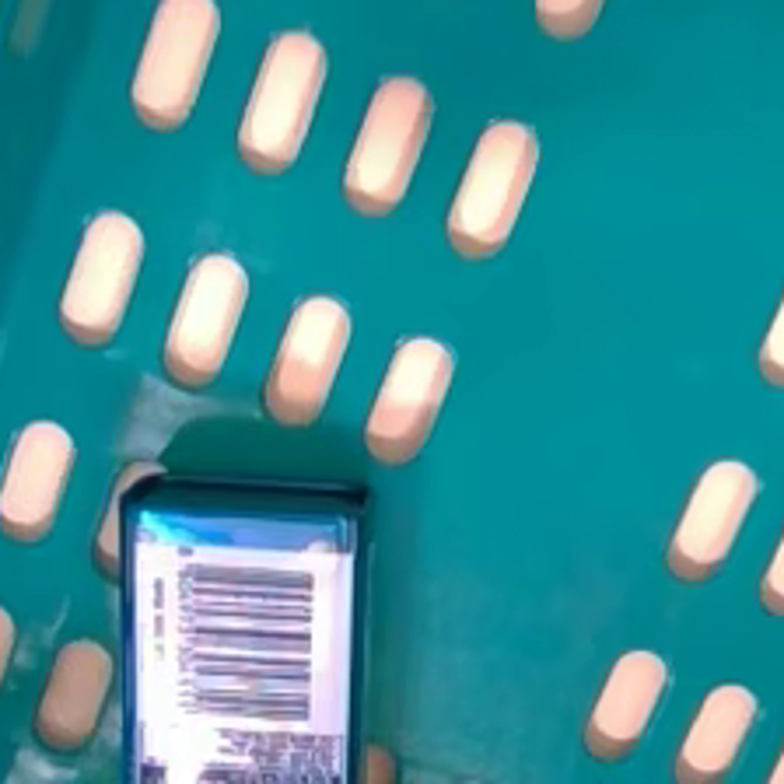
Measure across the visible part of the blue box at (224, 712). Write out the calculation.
True size ≈ 3.7 cm
Endpoints: (124, 712), (355, 712)
Apparent size = 355 - 124 = 231 px
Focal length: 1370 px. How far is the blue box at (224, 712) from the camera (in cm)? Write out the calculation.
Depth = focal length × true size / apparent size = 1370 × 3.7 / 231 = 21.9 cm
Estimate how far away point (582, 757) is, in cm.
25.0
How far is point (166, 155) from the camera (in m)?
0.218
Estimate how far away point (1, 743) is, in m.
0.246
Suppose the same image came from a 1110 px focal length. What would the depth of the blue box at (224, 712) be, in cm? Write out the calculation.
Depth = focal length × true size / apparent size = 1110 × 3.7 / 231 = 17.8 cm
